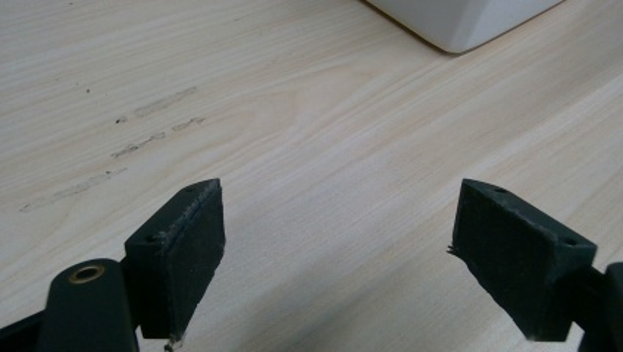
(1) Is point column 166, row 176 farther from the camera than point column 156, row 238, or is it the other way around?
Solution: point column 166, row 176
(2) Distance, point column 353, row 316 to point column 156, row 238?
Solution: 9.1 centimeters
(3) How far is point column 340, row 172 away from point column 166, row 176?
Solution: 8.9 centimeters
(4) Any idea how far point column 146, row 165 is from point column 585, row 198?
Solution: 22.9 centimeters
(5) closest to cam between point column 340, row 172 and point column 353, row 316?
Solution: point column 353, row 316
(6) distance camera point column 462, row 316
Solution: 13.1 centimeters
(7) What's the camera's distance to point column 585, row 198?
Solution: 16.4 centimeters
